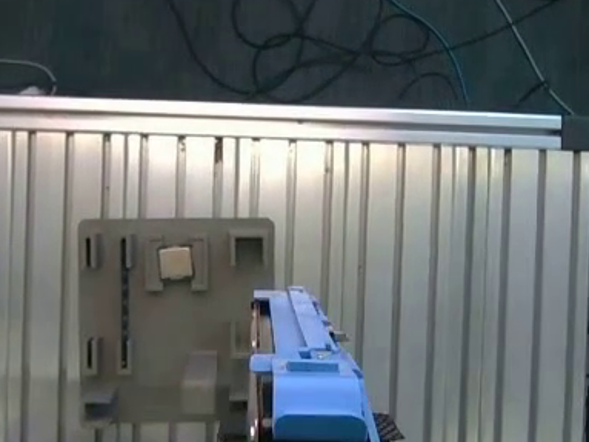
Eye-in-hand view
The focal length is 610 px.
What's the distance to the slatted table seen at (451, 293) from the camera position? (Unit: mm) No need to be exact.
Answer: 682
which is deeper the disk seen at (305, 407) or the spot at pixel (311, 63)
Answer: spot at pixel (311, 63)
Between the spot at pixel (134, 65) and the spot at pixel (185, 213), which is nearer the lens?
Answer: spot at pixel (185, 213)
